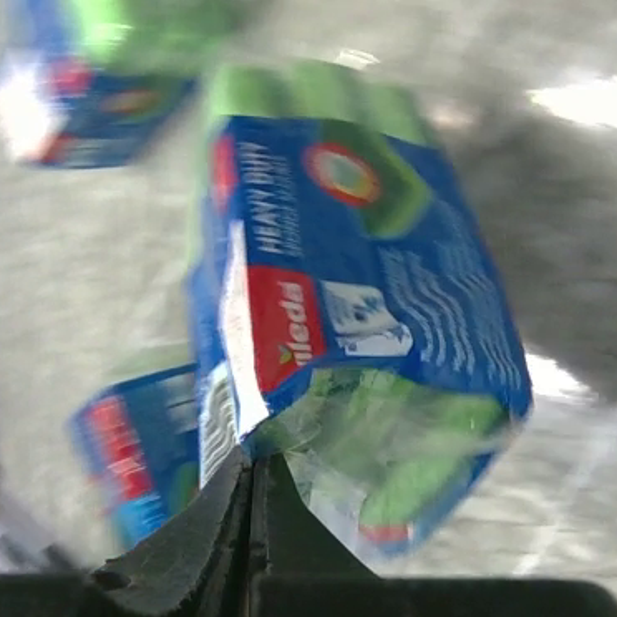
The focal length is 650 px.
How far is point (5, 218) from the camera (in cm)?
54.8
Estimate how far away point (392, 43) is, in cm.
23.1
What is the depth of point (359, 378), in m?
0.131
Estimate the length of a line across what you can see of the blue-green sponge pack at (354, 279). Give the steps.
Physical size ≈ 13.1 cm
Endpoints: (340, 67), (374, 555)
Size in pixels = √((374 - 340)² + (555 - 67)²) = 489 px
